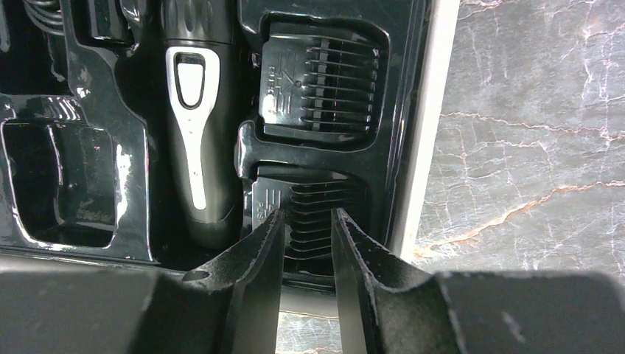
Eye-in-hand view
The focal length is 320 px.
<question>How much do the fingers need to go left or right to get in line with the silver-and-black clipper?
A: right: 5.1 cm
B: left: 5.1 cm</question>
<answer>B</answer>
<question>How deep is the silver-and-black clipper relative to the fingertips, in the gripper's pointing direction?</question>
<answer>2.5 cm</answer>
